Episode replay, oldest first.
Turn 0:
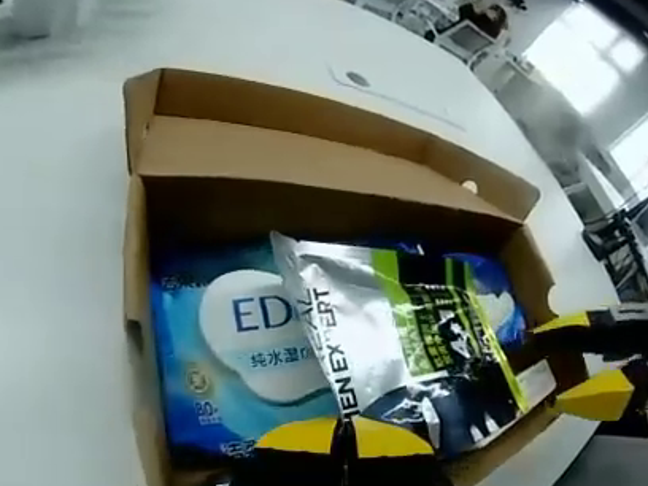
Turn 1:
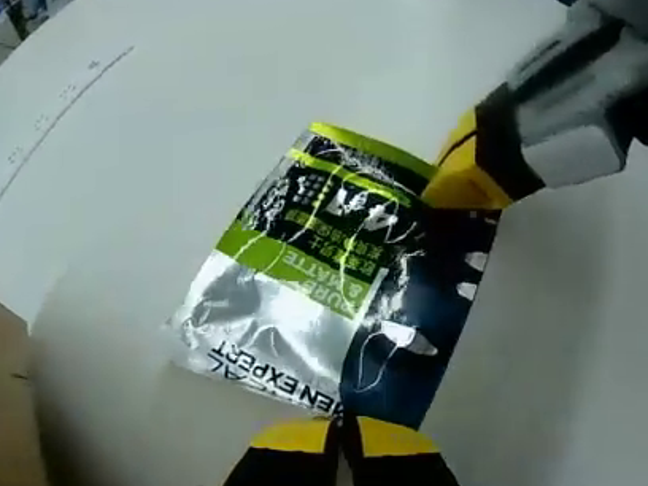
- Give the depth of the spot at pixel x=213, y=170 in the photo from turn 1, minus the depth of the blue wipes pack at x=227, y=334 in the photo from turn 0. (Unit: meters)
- 0.025 meters
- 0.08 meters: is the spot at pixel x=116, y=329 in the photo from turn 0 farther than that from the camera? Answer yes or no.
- yes
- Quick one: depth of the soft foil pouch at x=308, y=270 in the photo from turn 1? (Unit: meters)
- 0.150 meters
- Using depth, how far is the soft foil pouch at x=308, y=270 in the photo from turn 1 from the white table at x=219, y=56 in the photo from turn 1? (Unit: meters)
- 0.203 meters
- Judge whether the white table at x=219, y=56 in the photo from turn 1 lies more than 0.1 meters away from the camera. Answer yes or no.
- yes
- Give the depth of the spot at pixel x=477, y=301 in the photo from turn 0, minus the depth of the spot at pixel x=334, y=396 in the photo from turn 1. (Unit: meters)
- 0.081 meters
